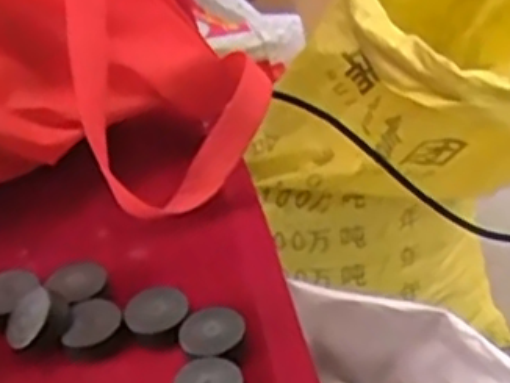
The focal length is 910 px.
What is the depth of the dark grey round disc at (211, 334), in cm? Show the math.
Edge pixels: (178, 330), (246, 330)
Actual size ≈ 3.4 cm
Apparent size = 246 − 178 = 68 px
Depth = focal length × actual size ÷ apparent size = 910 × 3.4 ÷ 68 = 45.5 cm
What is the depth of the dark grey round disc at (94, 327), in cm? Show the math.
Edge pixels: (62, 344), (120, 309)
Actual size ≈ 3.5 cm
Apparent size = √((120 − 62)² + (344 − 309)²) = 68 px
Depth = focal length × actual size ÷ apparent size = 910 × 3.5 ÷ 68 = 46.8 cm
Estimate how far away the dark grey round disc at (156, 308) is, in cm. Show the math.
Edge pixels: (123, 311), (189, 310)
Actual size ≈ 3.4 cm
Apparent size = √((189 − 123)² + (311 − 310)²) = 66 px
Depth = focal length × actual size ÷ apparent size = 910 × 3.4 ÷ 66 = 46.9 cm
